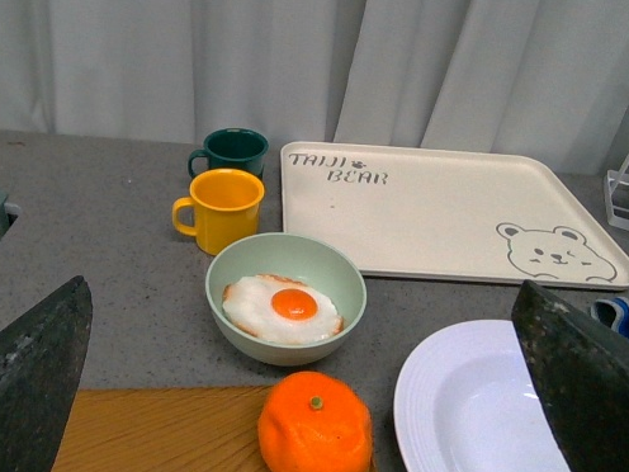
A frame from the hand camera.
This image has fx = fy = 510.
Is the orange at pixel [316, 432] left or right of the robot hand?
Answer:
right
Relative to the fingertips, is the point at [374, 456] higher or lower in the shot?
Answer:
lower
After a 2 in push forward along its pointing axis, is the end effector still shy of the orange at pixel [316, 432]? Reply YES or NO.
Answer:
YES
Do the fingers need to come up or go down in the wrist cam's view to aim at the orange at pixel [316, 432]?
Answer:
down
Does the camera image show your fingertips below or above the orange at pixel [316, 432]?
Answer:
above
